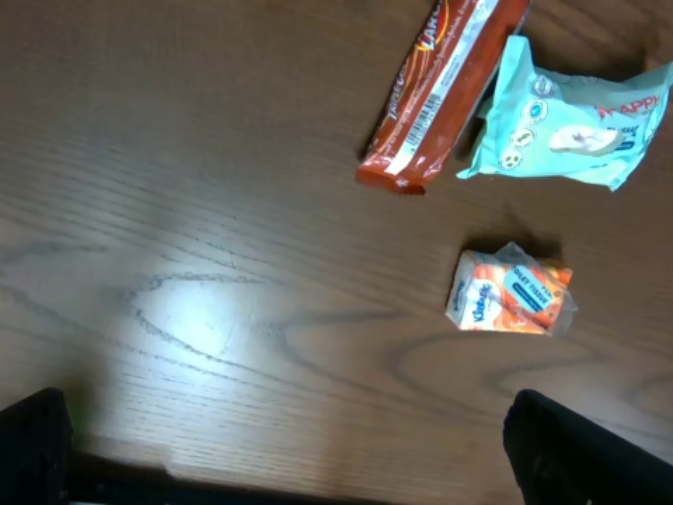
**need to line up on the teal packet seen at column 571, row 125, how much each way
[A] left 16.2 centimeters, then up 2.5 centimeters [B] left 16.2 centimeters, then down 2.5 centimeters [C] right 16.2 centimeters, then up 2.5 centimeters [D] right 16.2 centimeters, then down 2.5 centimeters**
[C]

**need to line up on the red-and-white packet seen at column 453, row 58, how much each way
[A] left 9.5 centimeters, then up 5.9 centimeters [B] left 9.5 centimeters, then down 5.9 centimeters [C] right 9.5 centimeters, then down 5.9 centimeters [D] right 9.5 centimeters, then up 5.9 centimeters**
[D]

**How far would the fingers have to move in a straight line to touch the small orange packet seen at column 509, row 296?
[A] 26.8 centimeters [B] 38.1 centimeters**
[A]

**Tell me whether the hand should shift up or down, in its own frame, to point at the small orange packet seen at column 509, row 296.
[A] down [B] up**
[A]

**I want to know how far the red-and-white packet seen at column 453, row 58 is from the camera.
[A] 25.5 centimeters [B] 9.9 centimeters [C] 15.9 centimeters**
[A]

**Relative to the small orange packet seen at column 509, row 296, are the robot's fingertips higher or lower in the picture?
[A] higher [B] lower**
[B]

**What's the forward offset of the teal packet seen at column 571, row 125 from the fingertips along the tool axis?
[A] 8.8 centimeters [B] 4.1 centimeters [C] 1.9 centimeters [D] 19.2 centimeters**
[D]

